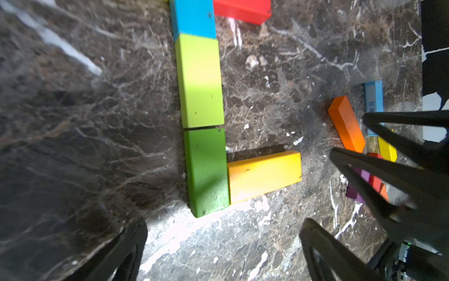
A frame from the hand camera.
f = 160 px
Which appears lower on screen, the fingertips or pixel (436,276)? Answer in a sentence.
Pixel (436,276) is lower in the picture.
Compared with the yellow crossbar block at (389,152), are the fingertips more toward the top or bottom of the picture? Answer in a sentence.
The fingertips are closer to the bottom edge than the yellow crossbar block at (389,152).
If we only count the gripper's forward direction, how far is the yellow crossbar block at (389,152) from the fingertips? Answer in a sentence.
The fingertips would draw level with the yellow crossbar block at (389,152) after a forward move of 18.8 centimeters.
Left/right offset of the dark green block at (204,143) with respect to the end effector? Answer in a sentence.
Lining my fingers up with the dark green block at (204,143) takes a sideways move of 1.2 centimeters to the left.
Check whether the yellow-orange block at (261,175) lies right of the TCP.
yes
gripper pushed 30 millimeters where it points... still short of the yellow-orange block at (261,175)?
yes
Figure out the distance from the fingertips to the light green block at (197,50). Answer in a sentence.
From the fingertips, the distance to the light green block at (197,50) comes to 11.0 centimeters.
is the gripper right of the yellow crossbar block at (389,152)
no
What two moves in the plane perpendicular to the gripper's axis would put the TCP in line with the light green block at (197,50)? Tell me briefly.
Shift 1.7 centimeters to the left and 8.8 centimeters up.
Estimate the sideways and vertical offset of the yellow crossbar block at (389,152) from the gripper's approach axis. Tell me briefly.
It's 31.7 centimeters to the right and 7.2 centimeters down.
